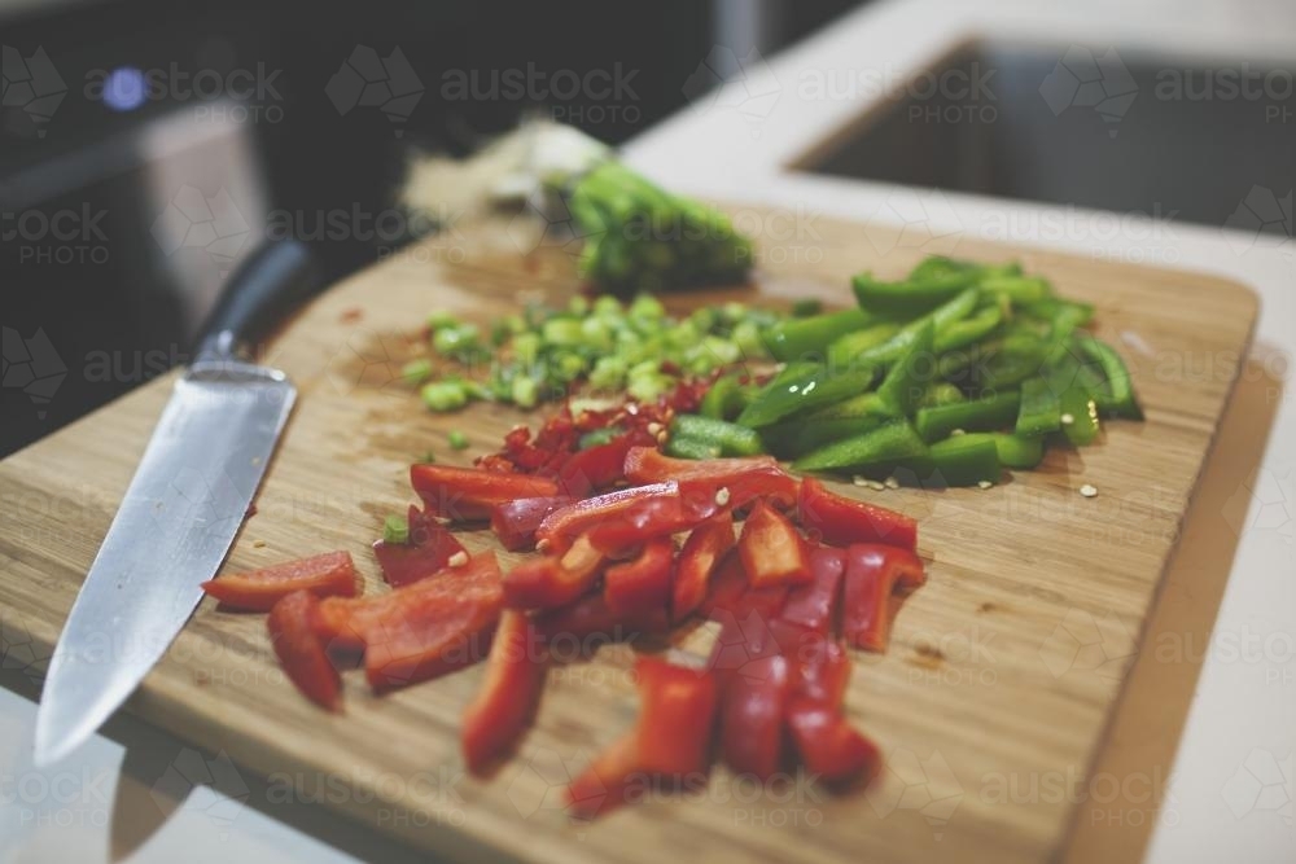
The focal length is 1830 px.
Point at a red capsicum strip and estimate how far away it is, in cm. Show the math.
Location: (419, 623)
Endpoints: (331, 648), (503, 597)
Apparent size = √((503 − 331)² + (648 − 597)²) = 179 px
Actual size ≈ 5.4 cm
Depth = focal length × actual size ÷ apparent size = 1830 × 5.4 ÷ 179 = 55.2 cm
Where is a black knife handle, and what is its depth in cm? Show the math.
Location: (258, 298)
Endpoints: (202, 359), (306, 246)
Apparent size = √((306 − 202)² + (359 − 246)²) = 154 px
Actual size ≈ 6.1 cm
Depth = focal length × actual size ÷ apparent size = 1830 × 6.1 ÷ 154 = 72.5 cm
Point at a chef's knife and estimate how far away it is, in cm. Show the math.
Location: (175, 505)
Endpoints: (51, 762), (300, 245)
Apparent size = √((300 − 51)² + (762 − 245)²) = 574 px
Actual size ≈ 19.0 cm
Depth = focal length × actual size ÷ apparent size = 1830 × 19.0 ÷ 574 = 60.6 cm
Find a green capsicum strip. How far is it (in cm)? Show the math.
Location: (867, 451)
Endpoints: (792, 465), (922, 441)
Apparent size = √((922 − 792)² + (465 − 441)²) = 132 px
Actual size ≈ 4.5 cm
Depth = focal length × actual size ÷ apparent size = 1830 × 4.5 ÷ 132 = 62.4 cm
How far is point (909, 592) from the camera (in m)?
0.57
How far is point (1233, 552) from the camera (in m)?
0.61
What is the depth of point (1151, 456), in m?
0.63
